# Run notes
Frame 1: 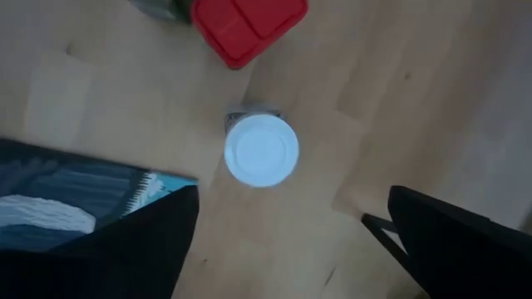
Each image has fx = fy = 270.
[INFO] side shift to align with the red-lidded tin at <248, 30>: 2 centimeters to the left
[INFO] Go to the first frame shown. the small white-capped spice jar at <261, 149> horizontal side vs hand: Left
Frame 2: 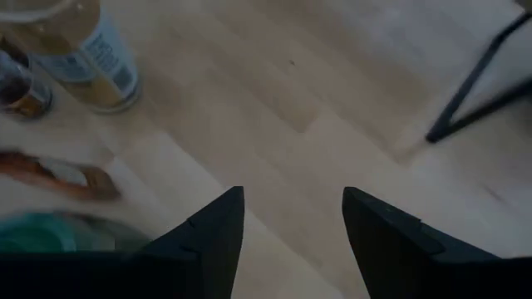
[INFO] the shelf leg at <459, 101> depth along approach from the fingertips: 20 centimeters
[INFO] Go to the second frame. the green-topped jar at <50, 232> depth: 12 centimeters
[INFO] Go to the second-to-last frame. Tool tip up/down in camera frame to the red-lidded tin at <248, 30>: Up
